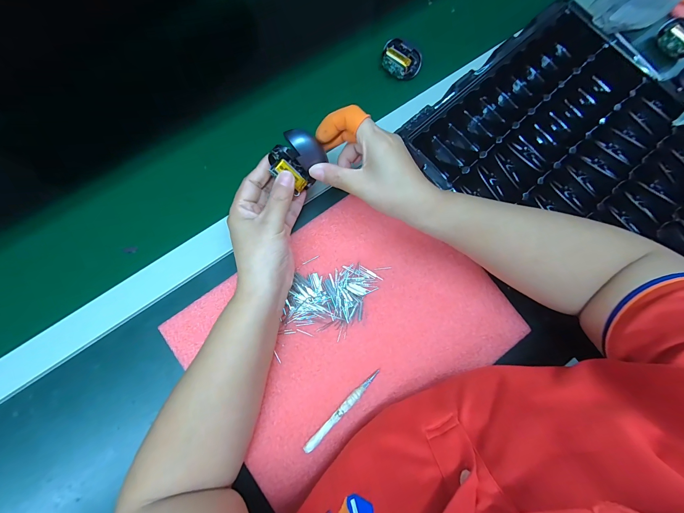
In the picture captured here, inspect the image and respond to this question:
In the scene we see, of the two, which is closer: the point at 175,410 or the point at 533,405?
the point at 533,405

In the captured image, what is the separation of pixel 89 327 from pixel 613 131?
0.699m

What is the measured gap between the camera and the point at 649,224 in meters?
0.361

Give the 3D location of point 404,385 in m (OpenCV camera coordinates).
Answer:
(0.071, 0.146, 0.333)

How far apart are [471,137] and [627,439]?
35.7cm

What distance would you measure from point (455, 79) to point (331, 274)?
29.6cm

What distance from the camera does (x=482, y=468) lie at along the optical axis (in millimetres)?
206

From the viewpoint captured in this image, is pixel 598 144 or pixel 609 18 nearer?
pixel 598 144

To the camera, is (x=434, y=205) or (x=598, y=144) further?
(x=598, y=144)

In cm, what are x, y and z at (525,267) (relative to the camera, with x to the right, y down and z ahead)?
(17.9, 1.1, 28.9)

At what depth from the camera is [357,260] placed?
357 millimetres

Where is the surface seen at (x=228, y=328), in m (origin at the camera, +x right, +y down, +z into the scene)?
(-0.106, 0.067, 0.274)

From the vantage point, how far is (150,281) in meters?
0.344

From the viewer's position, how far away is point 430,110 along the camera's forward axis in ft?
1.187

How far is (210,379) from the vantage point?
0.262 m

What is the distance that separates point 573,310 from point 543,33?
0.372m

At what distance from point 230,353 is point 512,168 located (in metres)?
0.393

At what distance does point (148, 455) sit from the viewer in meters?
0.246

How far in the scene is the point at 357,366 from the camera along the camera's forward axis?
334 millimetres

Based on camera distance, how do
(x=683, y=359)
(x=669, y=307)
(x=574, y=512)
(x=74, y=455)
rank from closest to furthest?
(x=574, y=512) → (x=683, y=359) → (x=669, y=307) → (x=74, y=455)

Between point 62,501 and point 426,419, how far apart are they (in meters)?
0.382

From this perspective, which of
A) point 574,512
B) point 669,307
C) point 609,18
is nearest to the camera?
point 574,512

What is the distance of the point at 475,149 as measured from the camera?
0.405 meters
